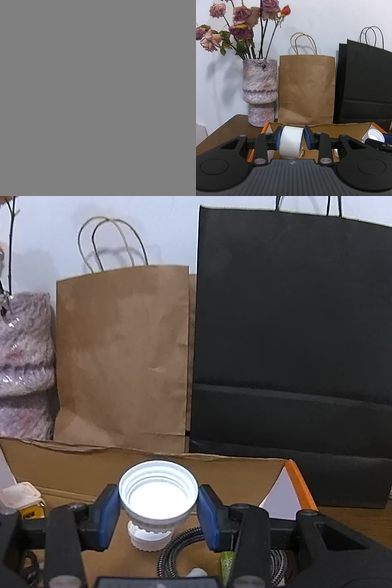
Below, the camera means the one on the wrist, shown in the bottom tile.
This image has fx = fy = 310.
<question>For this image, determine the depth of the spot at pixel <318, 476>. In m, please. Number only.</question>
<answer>0.322</answer>
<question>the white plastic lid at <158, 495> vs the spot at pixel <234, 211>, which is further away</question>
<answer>spot at pixel <234, 211></answer>
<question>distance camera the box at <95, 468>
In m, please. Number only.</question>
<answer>0.301</answer>
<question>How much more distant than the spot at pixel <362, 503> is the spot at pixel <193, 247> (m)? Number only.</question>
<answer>0.090</answer>
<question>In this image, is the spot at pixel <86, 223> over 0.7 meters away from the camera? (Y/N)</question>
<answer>N.</answer>
